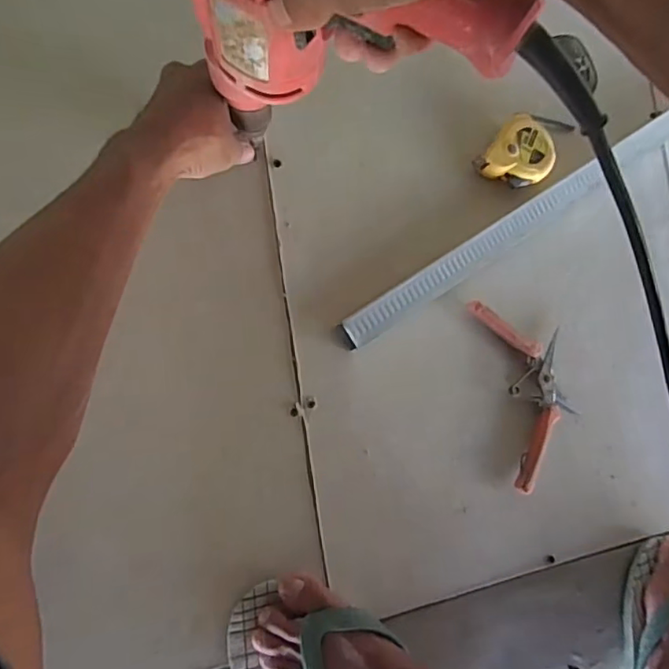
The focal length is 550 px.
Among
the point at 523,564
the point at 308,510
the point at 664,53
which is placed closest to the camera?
the point at 664,53

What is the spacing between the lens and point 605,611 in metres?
0.561

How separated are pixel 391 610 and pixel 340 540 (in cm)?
7.8

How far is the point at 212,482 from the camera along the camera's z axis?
46.9 cm

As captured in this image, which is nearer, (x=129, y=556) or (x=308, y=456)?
(x=129, y=556)

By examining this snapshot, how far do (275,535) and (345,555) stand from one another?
0.065 m

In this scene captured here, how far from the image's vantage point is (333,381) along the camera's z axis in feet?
1.641

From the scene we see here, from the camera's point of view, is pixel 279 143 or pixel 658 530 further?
pixel 658 530

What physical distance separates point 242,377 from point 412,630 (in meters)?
0.280

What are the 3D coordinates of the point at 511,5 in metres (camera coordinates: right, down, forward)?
(0.068, -0.126, 0.209)

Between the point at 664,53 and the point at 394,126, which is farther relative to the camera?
the point at 394,126

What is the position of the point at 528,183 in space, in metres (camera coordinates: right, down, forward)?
(0.203, -0.158, 0.573)

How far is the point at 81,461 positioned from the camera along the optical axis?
41.9cm

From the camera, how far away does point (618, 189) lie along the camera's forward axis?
10.34 inches

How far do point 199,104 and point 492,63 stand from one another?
0.225 meters

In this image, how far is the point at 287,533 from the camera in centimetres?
47.8

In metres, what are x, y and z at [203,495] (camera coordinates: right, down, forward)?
(-0.112, 0.137, 0.466)

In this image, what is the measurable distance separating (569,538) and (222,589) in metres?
0.352

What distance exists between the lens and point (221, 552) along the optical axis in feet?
1.523

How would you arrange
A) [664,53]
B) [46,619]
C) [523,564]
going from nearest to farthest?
[664,53] < [46,619] < [523,564]

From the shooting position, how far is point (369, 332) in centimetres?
50.2

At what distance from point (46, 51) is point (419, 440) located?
0.477m

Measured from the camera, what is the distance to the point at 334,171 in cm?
52.5
